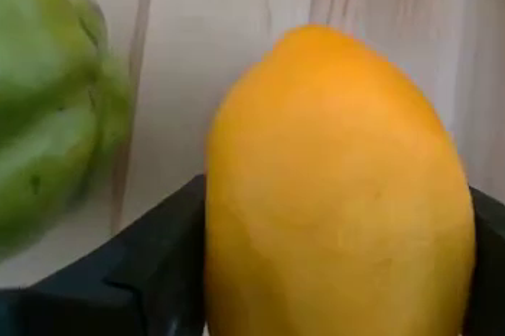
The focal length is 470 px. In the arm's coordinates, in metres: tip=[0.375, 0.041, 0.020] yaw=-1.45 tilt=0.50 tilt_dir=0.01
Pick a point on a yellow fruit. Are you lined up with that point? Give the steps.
Yellow fruit: at (338, 186)
Where the gripper would land: (324, 199)
Error right in the picture ~ -0.003 m
Error up in the picture ~ 0.003 m
Picture right, in the arm's axes = (cos(yaw), sin(yaw)) = (cos(-1.45), sin(-1.45)) = (0.121, -0.993)
Picture up, in the arm's axes = (-sin(yaw), cos(yaw)) = (0.993, 0.121)
Move = error right * picture right + error up * picture up = -0.003 * (0.121, -0.993) + 0.003 * (0.993, 0.121) = (0.003, 0.003) m
Goal = tip + move = (0.375, 0.041) + (0.003, 0.003) = (0.378, 0.044) m
Length of the move = sqrt(0.003**2 + 0.003**2) = 0.004 m
Lined up (within 0.02 m)? 0.004 < 0.02, so yes
